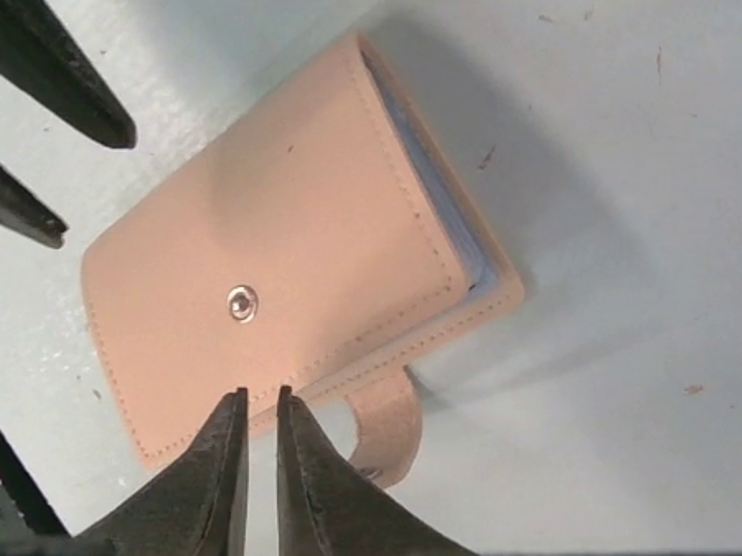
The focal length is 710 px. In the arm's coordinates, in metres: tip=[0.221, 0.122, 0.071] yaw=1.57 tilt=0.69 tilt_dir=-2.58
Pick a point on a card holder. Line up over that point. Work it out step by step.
Card holder: at (307, 259)
Where the gripper would land: (292, 377)
Gap right in the image ≈ 0.001 m
Gap up in the image ≈ 0.027 m
Image right, in the arm's axes = (cos(yaw), sin(yaw)) = (cos(1.57), sin(1.57)) = (0.001, 1.000)
Image up, in the arm's axes = (-sin(yaw), cos(yaw)) = (-1.000, 0.001)
Move = gap right * image right + gap up * image up = 0.001 * (0.001, 1.000) + 0.027 * (-1.000, 0.001) = (-0.027, 0.001) m
Goal = tip + move = (0.221, 0.122) + (-0.027, 0.001) = (0.194, 0.123) m
Length of the move = sqrt((-0.027)^2 + 0.001^2) = 0.027 m
Lined up before the move (within 0.02 m)? 0.027 >= 0.02, so no
